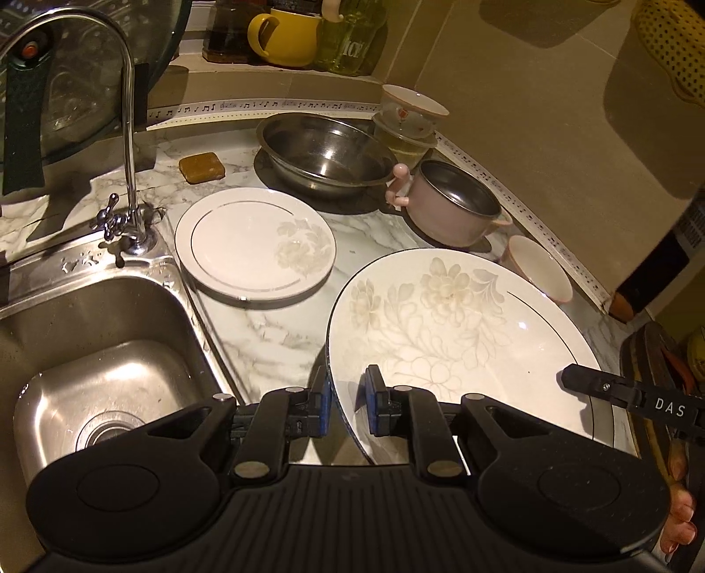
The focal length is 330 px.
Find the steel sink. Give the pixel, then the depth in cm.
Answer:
[97, 352], 30.9 cm

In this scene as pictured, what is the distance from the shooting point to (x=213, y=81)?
325mm

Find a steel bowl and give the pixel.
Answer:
(326, 152)

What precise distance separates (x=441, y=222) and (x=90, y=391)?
0.47 m

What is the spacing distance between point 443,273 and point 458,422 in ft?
0.50

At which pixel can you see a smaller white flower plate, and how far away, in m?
(253, 243), 0.311 m

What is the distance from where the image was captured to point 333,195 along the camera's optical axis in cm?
37.9

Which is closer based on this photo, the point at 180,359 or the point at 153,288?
the point at 153,288

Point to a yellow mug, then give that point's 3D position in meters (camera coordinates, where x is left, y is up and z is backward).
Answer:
[287,37], at (0.080, 0.337, -0.335)

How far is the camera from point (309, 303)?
0.961 feet

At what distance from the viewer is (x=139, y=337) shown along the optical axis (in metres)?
0.34

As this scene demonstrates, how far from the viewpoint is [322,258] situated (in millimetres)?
317

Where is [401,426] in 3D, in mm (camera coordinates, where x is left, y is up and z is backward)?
(-17, -44, -100)

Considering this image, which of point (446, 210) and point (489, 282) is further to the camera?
point (446, 210)

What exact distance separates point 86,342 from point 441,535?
0.40m

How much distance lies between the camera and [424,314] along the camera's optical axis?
221mm

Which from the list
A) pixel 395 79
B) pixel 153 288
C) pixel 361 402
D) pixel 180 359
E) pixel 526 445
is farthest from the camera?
pixel 395 79

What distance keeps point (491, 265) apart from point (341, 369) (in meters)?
0.15

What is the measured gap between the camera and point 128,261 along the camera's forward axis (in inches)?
10.92

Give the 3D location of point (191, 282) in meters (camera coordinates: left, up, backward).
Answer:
(0.139, 0.009, -0.271)

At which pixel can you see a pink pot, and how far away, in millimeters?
(454, 203), 354 millimeters

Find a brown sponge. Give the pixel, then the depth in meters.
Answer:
[201,167], 0.351 meters

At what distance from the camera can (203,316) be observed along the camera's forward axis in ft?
0.86
